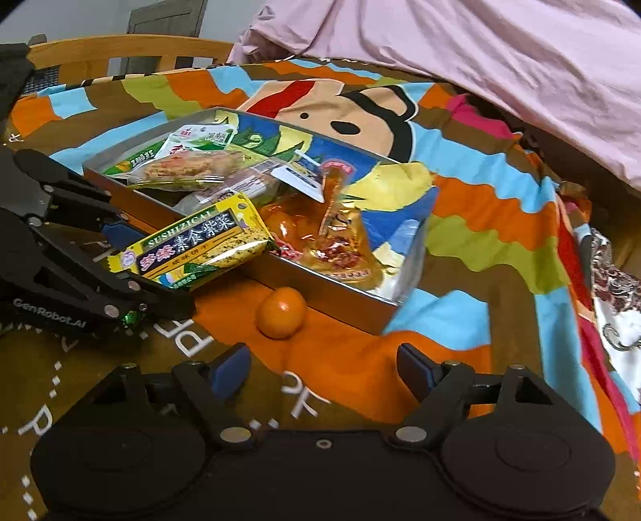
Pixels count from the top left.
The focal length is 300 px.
the spot at (220, 35) depth estimate = 38.1 inches
the spot at (225, 251) depth estimate = 6.7 inches
the spot at (223, 265) depth estimate = 6.6 inches
